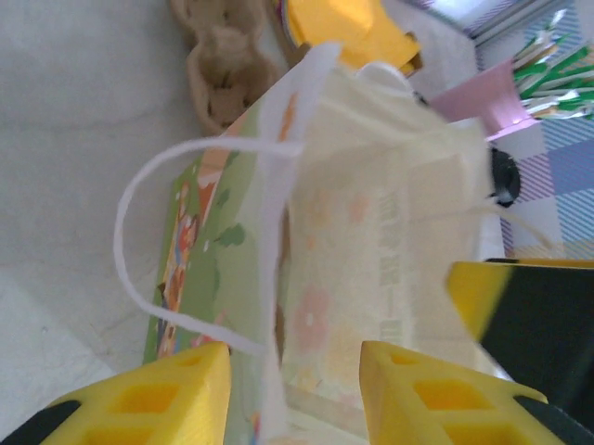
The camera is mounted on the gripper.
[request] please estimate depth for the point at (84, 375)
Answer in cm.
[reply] Around 30.8 cm
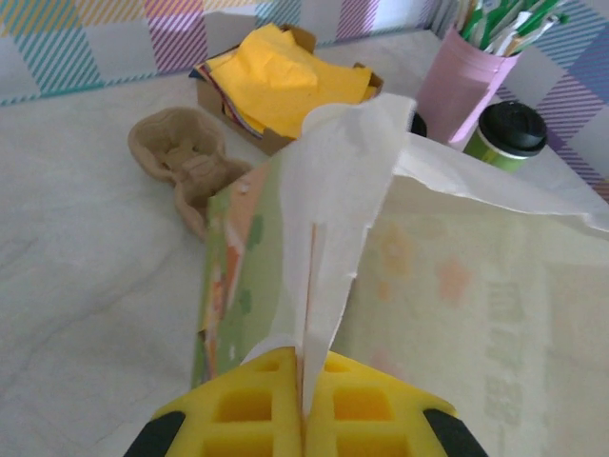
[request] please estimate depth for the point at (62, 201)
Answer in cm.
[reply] Around 45.9 cm
